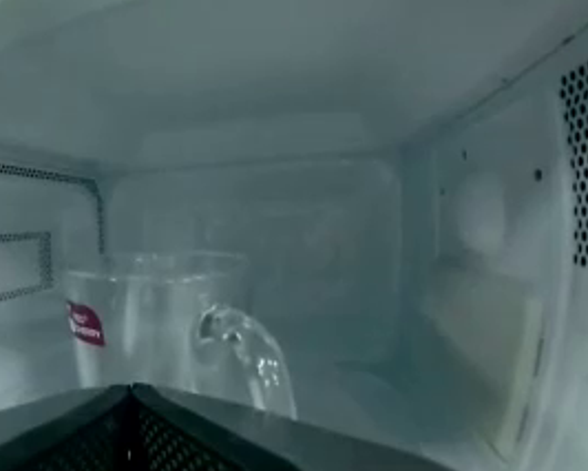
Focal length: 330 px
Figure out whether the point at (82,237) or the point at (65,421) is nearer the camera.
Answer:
the point at (65,421)
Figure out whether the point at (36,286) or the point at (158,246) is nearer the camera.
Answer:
the point at (36,286)
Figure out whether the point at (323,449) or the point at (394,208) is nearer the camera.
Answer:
the point at (323,449)
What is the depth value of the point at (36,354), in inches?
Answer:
8.1 inches
